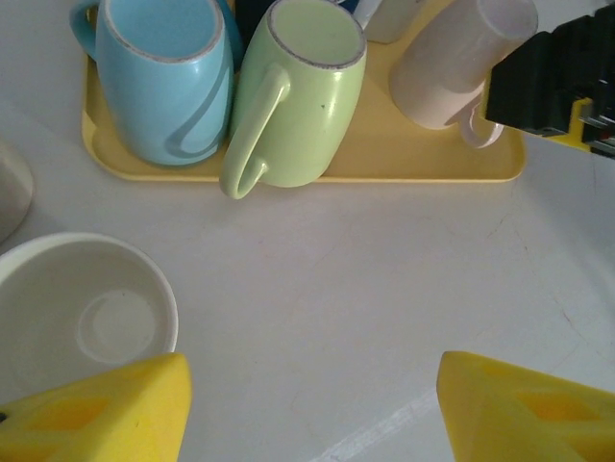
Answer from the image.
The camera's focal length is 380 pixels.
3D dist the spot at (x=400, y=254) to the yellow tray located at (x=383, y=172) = 71 millimeters.
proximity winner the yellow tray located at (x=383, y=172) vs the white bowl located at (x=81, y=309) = The white bowl.
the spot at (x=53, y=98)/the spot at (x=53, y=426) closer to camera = The spot at (x=53, y=426).
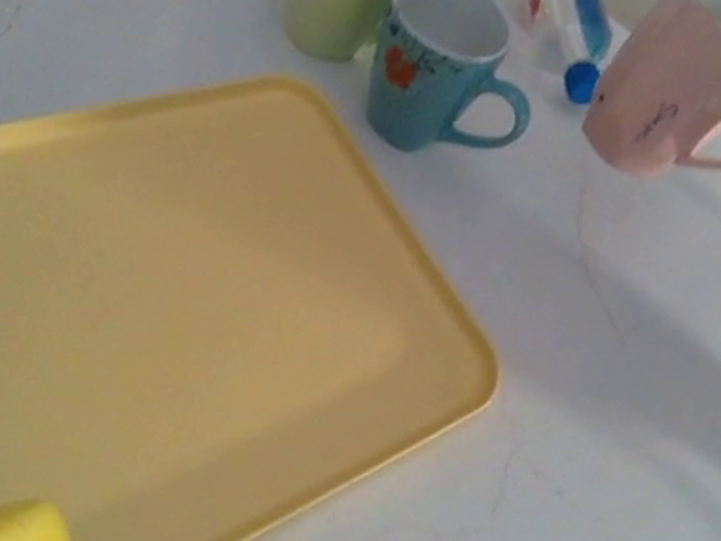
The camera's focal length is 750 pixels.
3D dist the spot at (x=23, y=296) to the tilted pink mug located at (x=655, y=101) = 360 millimeters.
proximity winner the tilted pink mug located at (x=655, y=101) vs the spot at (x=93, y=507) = The spot at (x=93, y=507).
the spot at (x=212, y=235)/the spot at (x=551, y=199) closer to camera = The spot at (x=212, y=235).
